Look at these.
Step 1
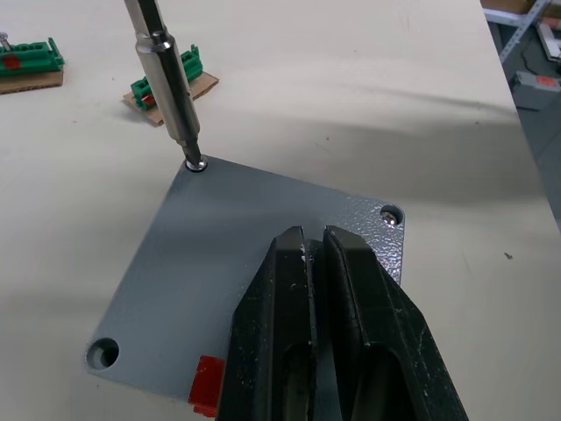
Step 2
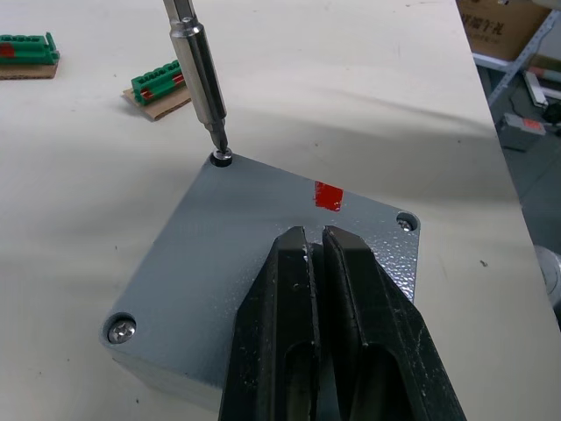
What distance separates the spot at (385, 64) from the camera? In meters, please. 0.274
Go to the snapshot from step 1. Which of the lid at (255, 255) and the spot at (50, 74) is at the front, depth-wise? lid at (255, 255)
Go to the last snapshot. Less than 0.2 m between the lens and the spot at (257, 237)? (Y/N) Y
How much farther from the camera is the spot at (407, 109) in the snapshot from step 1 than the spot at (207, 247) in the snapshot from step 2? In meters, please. 0.125
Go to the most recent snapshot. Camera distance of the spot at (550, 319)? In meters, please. 0.167
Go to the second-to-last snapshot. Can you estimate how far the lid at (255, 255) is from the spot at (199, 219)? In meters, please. 0.021
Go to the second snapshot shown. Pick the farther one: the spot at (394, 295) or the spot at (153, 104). spot at (153, 104)
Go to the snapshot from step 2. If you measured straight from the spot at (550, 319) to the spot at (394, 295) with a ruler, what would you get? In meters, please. 0.151
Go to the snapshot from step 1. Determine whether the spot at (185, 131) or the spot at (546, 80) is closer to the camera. spot at (185, 131)
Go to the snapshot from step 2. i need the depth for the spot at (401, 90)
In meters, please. 0.258
